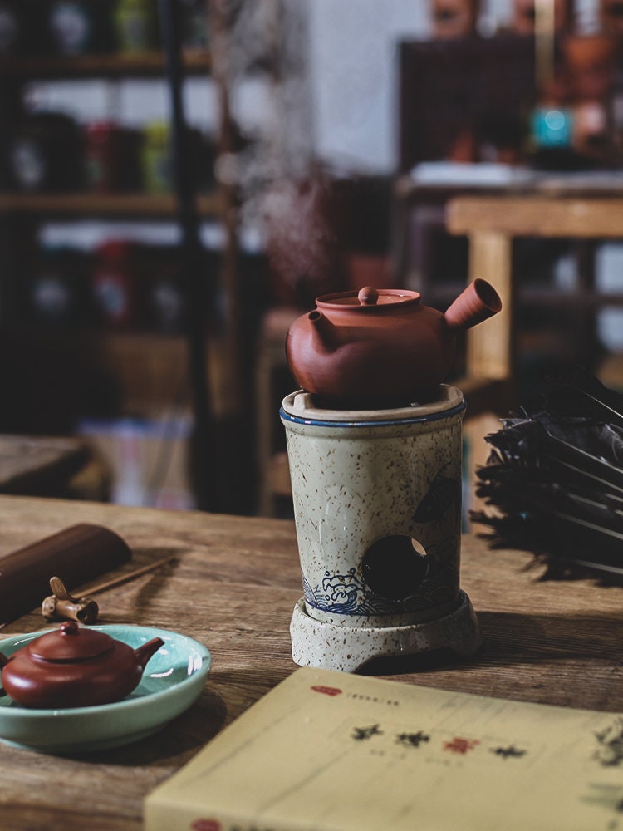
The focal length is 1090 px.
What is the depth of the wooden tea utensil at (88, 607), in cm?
94.9
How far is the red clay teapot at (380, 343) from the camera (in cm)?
82.2
